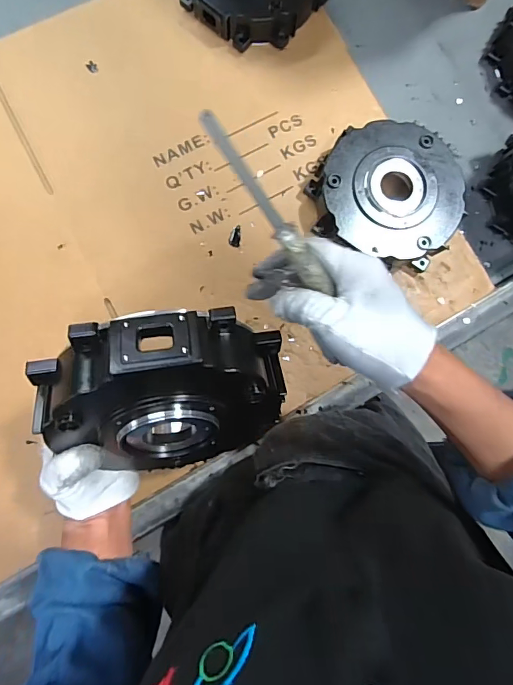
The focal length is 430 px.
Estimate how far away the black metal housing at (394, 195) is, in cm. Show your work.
Edges: (304, 191), (466, 191)
Real size ≈ 19.8 cm
Apparent size = 466 - 304 = 162 px
Distance from the camera = focal length · real size / apparent size = 430 · 19.8 / 162 = 52.6 cm
